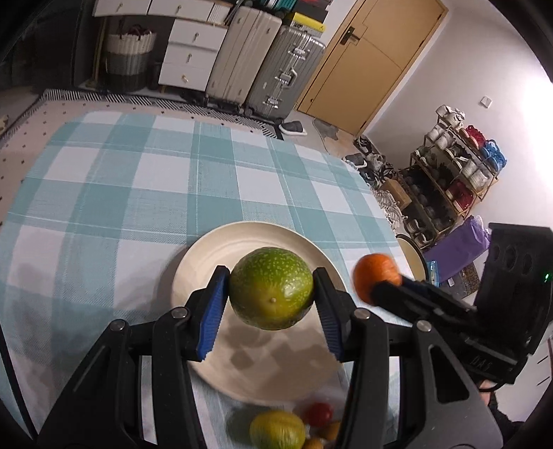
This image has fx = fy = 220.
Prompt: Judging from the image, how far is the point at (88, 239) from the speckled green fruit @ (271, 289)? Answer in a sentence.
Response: A straight line from the point at (88, 239) to the speckled green fruit @ (271, 289) would be 20.7 centimetres long.

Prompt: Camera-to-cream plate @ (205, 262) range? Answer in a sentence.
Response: Looking through the camera, the cream plate @ (205, 262) is about 21.0 centimetres away.

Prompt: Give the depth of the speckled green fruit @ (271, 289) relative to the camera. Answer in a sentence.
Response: The camera depth at the speckled green fruit @ (271, 289) is 9.7 centimetres.

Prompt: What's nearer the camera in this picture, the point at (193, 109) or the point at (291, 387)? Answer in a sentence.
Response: Between the point at (193, 109) and the point at (291, 387), the one closer to the camera is the point at (291, 387).

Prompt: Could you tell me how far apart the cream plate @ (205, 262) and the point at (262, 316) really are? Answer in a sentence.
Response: As the crow flies, the cream plate @ (205, 262) to the point at (262, 316) is 13.0 centimetres.

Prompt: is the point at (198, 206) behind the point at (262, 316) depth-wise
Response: Yep

